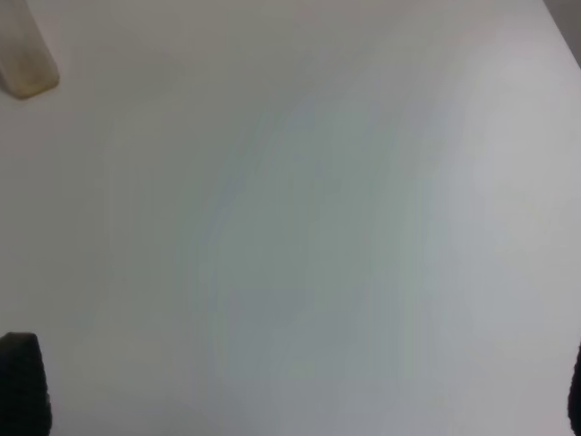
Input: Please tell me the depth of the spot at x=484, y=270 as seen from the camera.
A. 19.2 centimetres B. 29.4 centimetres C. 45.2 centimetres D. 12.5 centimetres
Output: C
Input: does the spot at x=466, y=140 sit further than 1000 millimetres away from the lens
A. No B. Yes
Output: A
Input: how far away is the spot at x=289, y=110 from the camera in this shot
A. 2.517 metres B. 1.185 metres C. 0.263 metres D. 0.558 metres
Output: D
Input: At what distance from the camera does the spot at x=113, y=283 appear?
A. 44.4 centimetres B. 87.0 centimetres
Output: A
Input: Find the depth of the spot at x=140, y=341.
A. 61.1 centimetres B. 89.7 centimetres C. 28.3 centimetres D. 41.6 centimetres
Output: D
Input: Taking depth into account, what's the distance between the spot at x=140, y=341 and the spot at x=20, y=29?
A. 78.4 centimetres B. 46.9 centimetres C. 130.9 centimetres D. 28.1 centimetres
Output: D
